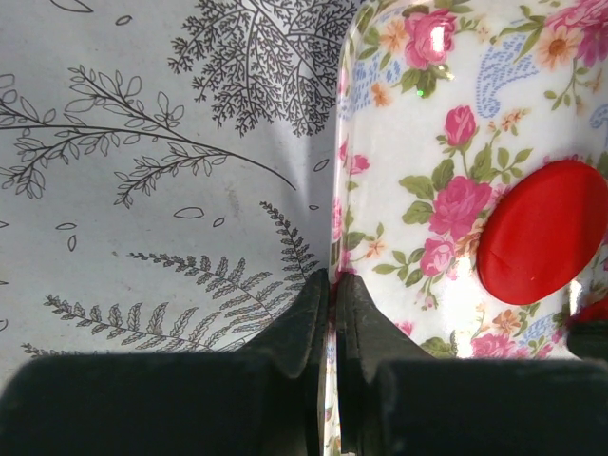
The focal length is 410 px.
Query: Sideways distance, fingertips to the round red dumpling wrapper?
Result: Right 3.3 inches.
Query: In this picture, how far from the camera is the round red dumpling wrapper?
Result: 6.4 inches.
